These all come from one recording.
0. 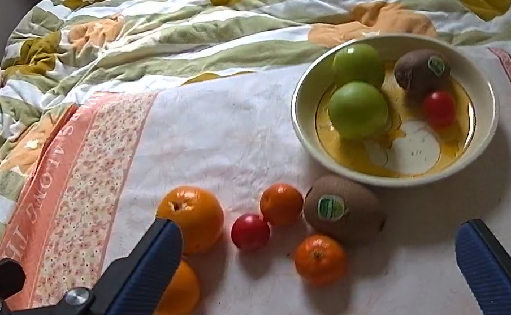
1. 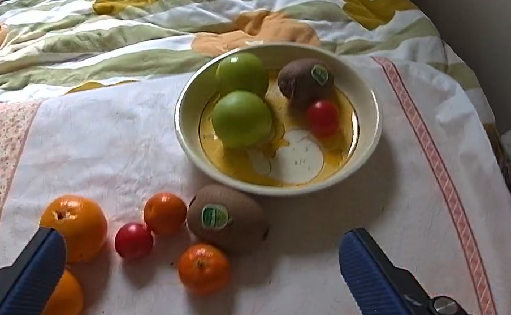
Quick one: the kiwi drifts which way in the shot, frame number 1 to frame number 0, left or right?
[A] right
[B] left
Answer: A
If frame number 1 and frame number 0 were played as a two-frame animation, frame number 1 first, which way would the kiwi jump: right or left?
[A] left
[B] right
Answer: B
